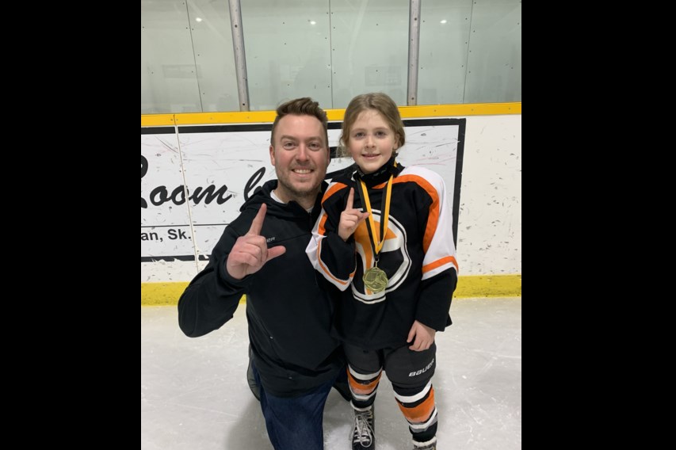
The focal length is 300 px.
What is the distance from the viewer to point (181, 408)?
135 centimetres

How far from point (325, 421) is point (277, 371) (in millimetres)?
354

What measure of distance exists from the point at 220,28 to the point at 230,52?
16cm

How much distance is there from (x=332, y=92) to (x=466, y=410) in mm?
1937

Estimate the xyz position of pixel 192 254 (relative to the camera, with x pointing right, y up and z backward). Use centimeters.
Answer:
(-100, -20, -207)

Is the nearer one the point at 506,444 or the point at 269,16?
the point at 506,444

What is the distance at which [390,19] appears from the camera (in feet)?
6.56

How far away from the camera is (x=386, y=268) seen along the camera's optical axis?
2.91ft

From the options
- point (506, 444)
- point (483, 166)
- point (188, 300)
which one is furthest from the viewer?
point (483, 166)

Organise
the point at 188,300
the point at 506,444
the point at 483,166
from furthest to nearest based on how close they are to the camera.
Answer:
the point at 483,166, the point at 506,444, the point at 188,300

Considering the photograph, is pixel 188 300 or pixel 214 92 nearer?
pixel 188 300

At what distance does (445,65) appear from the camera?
2052 mm

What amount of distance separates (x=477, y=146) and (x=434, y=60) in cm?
67

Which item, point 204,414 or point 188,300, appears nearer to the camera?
point 188,300

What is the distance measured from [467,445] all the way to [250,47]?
7.94 feet

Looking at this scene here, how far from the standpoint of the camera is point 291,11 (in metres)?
1.99

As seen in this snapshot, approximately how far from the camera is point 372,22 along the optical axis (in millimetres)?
2006

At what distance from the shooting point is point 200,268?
2089 mm

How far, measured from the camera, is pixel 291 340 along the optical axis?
1.05 metres

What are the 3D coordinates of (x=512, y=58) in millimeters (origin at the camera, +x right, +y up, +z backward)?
(1212, 1161, -2101)

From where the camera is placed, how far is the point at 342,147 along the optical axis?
984 millimetres

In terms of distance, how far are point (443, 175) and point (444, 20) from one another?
1075mm

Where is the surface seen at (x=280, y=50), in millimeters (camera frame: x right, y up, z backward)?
(-388, 1188, -2016)
